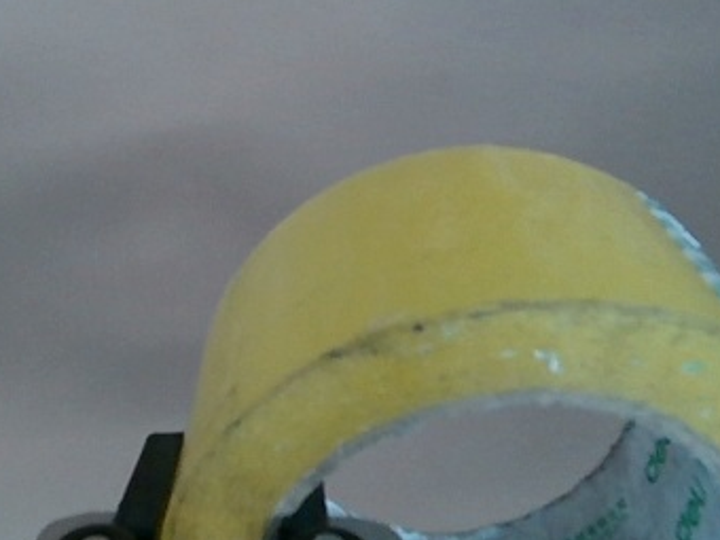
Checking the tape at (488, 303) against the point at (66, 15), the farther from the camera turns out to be the point at (66, 15).
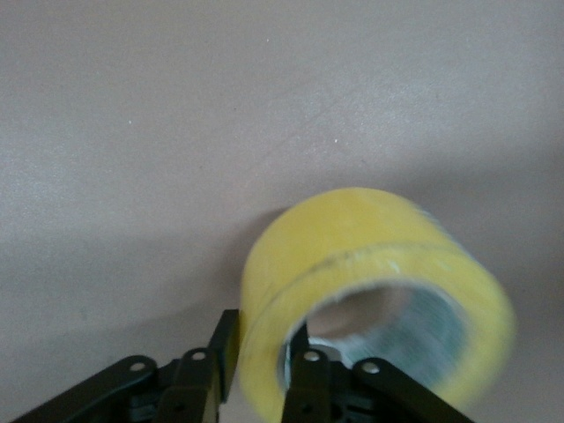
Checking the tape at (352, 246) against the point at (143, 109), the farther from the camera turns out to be the point at (143, 109).
